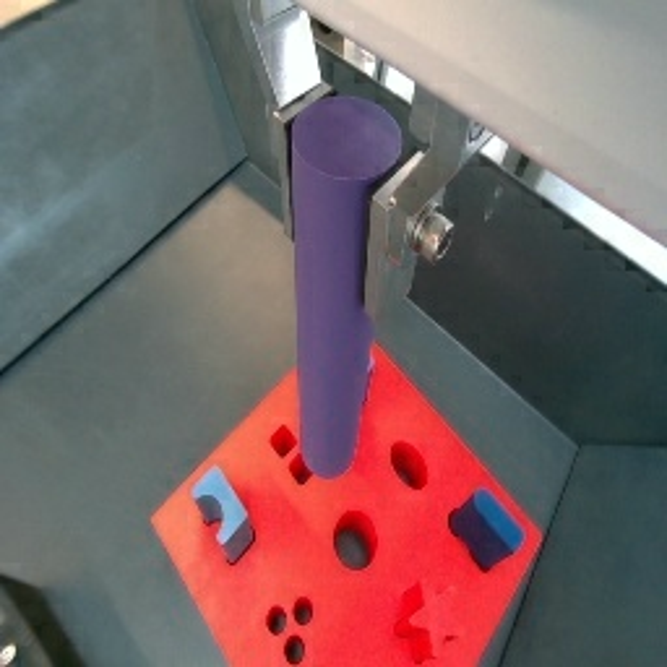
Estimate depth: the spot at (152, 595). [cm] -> 34.6 centimeters.
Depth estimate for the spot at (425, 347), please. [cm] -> 46.6 centimeters.
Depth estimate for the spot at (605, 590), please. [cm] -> 32.5 centimeters.
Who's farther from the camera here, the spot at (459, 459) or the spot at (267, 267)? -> The spot at (267, 267).
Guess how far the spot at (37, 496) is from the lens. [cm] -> 37.3 centimeters.
